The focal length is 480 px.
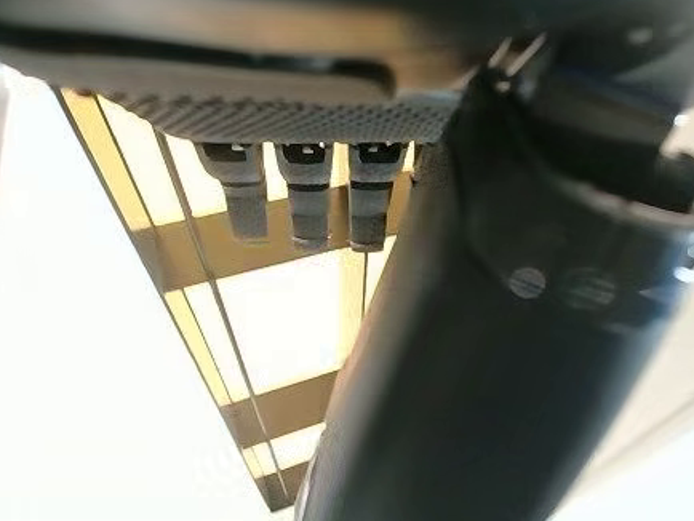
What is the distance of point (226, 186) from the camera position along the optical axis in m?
0.137

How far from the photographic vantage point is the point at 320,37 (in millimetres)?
54

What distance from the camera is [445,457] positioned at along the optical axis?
6.5 centimetres

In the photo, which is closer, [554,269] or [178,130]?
[554,269]

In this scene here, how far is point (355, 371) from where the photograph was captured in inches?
2.82

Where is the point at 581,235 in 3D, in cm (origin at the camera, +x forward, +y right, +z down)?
(5.2, 2.5, -0.3)

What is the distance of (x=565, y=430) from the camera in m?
0.061

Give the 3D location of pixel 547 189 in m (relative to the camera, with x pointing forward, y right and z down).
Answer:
(0.052, 0.021, -0.007)

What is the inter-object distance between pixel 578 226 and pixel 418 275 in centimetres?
1.9

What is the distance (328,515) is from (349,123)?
62 mm

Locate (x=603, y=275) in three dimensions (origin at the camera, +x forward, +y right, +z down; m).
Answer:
(0.052, 0.028, 0.002)

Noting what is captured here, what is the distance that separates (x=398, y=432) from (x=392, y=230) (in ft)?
0.327

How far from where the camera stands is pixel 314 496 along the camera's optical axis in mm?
81

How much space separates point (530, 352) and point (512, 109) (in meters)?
0.028

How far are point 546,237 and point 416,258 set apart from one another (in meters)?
0.016

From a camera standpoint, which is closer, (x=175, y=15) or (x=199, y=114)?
(x=175, y=15)

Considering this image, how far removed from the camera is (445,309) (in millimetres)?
59

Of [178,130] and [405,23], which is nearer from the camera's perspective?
[405,23]

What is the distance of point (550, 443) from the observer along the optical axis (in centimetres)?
6.2

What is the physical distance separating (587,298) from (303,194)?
0.332ft

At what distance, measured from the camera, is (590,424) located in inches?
2.38
